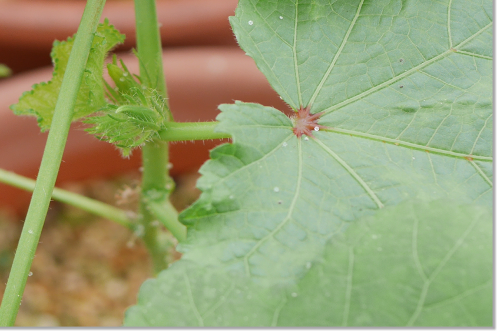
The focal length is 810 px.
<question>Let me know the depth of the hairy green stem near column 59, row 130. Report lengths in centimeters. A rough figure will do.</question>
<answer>26 centimeters</answer>
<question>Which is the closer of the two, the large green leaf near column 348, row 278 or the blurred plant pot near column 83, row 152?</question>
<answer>the large green leaf</answer>
